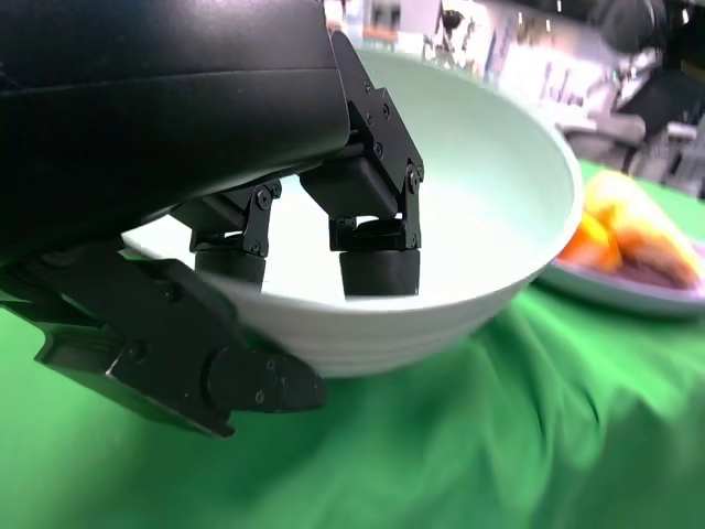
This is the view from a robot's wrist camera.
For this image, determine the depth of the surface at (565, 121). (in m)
Roughly 1.274 metres.
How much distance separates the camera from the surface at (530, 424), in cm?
Depth: 18.8 centimetres.
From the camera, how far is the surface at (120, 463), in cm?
Estimated at 14.5 centimetres.
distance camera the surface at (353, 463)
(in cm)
15.7 centimetres.
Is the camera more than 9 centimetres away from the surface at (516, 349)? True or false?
true
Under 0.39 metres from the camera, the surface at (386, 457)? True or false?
true
